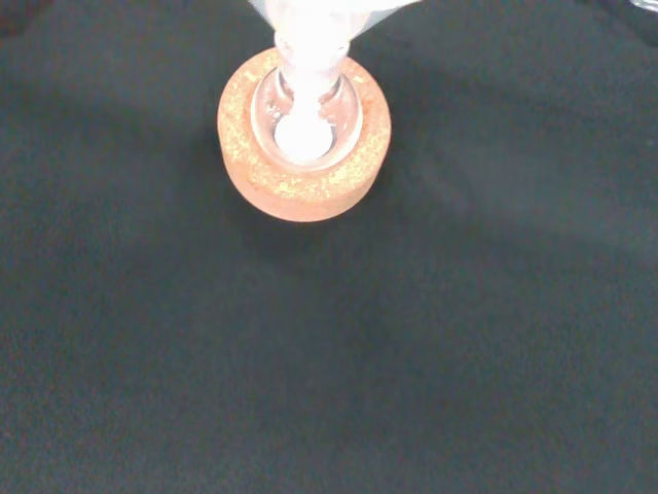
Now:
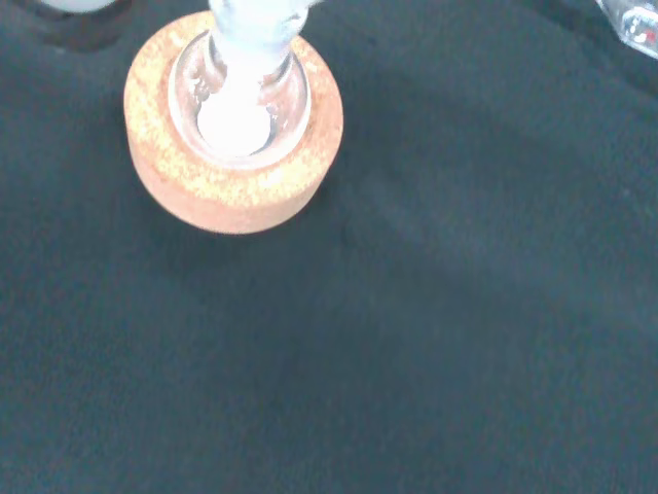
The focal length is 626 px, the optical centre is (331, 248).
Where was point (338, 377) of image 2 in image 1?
[411, 326]
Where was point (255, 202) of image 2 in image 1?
[328, 195]
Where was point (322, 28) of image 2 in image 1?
[364, 41]
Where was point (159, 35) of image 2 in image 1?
[237, 75]
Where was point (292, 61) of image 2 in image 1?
[343, 79]
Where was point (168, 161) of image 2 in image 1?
[257, 173]
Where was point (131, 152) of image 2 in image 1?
[227, 170]
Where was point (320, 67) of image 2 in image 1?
[365, 78]
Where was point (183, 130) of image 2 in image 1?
[266, 147]
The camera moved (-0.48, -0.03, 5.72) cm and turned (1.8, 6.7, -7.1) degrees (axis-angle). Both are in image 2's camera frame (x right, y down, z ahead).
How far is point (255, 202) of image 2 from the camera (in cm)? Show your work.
In image 1: (328, 195)
Lens distortion: small
Corrected for the turn = (328, 195) rotated by (-1.8, -6.7, 7.1) degrees = (260, 210)
Disparity in y = 210 - 202 = 8 px, too small to triangulate
Depth ~ 22.3 cm
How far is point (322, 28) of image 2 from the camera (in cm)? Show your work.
In image 1: (364, 41)
Lens distortion: small
Corrected for the turn = (364, 41) rotated by (-1.8, -6.7, 7.1) degrees = (315, 64)
Disparity in y = 64 - 28 = 36 px
Pixels from centre = 64 - 248 = -184 px
Depth = (focal length * move down - pixels from centre * move ahead) / disparity = (626 * (-0.03) - (-184) * 5.72) / 36 = (-18.78 - (-1052.48)) / 36 = 1033.7 / 36 = 28.7 cm
